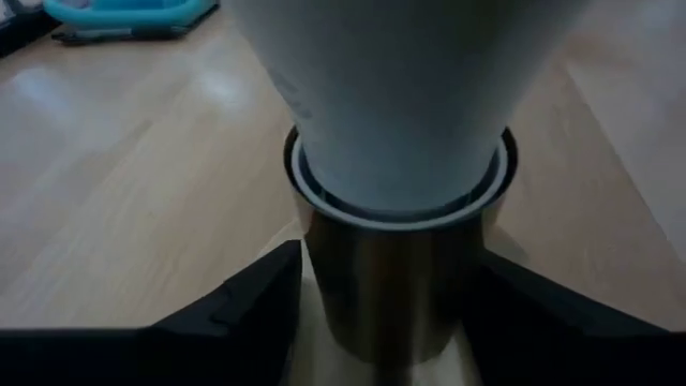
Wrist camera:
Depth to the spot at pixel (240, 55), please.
The camera is 0.285 meters from the spot at pixel (240, 55).

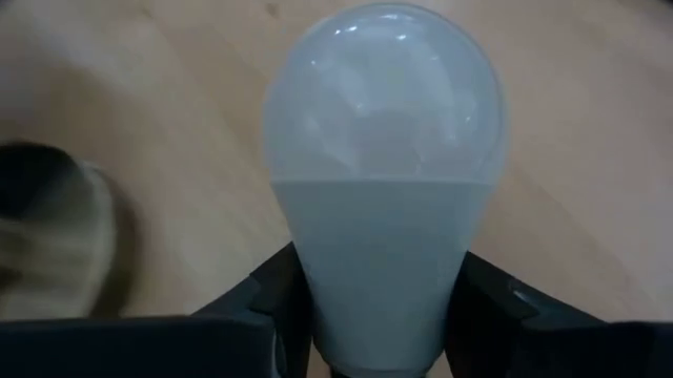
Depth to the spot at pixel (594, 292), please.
The camera is 0.113 meters from the spot at pixel (594, 292).

